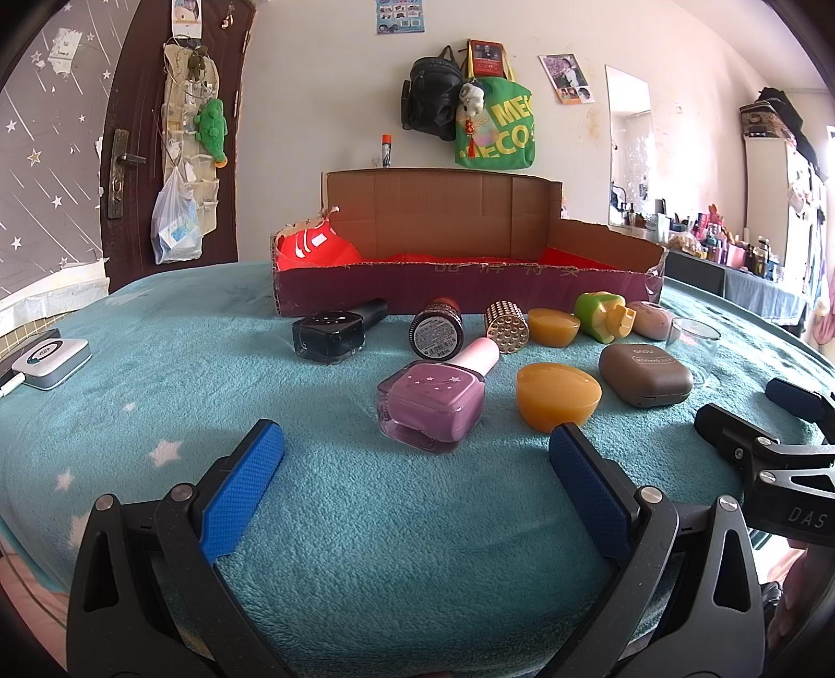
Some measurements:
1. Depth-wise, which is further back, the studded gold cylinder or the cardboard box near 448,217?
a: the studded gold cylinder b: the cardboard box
b
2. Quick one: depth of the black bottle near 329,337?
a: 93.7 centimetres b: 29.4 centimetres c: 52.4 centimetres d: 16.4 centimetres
d
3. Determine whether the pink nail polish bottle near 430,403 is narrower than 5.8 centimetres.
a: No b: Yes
b
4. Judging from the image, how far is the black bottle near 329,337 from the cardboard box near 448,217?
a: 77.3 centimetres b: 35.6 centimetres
b
